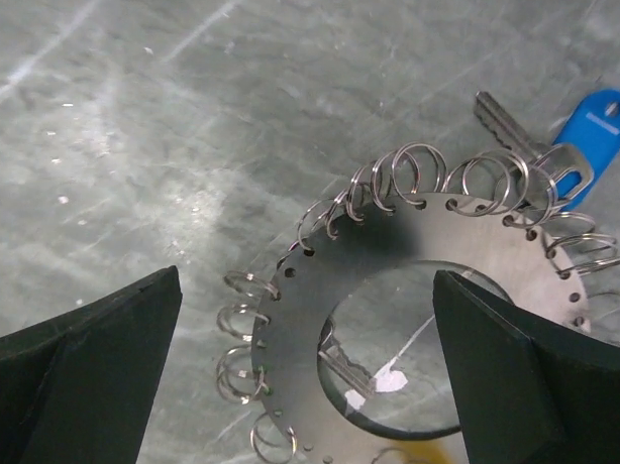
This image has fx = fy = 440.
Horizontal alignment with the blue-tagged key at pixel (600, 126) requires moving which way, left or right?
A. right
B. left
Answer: A
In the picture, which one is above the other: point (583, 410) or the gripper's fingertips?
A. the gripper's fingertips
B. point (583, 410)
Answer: A
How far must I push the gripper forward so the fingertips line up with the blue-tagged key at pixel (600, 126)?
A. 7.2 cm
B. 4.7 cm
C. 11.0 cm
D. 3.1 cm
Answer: B
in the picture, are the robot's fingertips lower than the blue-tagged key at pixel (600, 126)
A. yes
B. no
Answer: A
